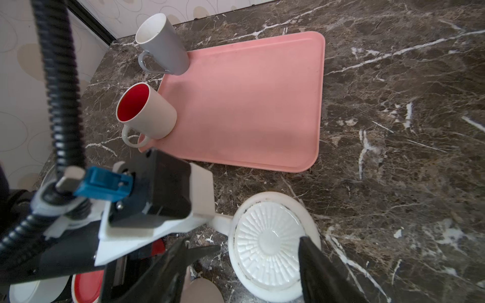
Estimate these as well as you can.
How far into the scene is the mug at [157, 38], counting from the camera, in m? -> I'd estimate 0.343 meters.
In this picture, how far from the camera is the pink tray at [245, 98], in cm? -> I'd say 34.1 centimeters.
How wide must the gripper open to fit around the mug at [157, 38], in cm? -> I'd estimate 9.8 centimeters.
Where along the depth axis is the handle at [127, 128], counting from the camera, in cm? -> Depth: 32.4 centimeters.
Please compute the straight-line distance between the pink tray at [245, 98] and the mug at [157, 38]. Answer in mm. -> It's about 211 millimeters.
